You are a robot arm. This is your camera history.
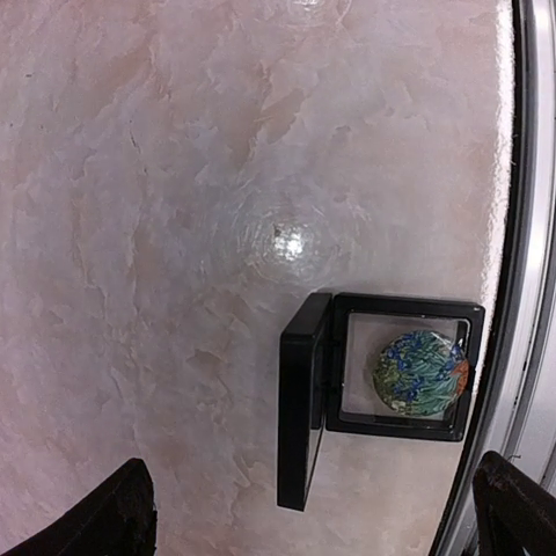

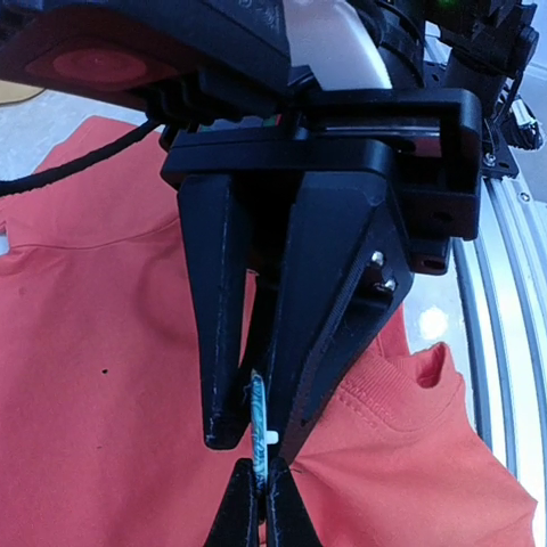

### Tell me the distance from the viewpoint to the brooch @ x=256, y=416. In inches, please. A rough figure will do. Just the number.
4

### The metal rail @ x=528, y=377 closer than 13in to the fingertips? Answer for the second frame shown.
Yes

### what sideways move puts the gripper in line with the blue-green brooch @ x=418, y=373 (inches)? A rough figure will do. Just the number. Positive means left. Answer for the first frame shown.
-2

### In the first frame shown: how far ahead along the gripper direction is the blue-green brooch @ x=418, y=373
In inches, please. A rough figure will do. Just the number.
3

